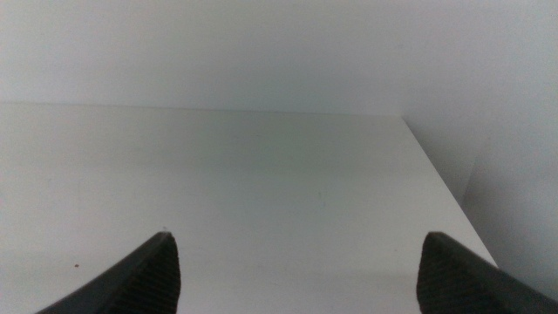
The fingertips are 6 inches off the table.
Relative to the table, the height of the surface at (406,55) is 4 inches.
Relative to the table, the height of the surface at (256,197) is 0 inches.
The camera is 10 inches above the table.
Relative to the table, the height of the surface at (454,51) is 4 inches.
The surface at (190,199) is 0 inches above the table.
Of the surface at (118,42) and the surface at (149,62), the surface at (149,62) is lower.
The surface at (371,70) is 3 inches above the table.
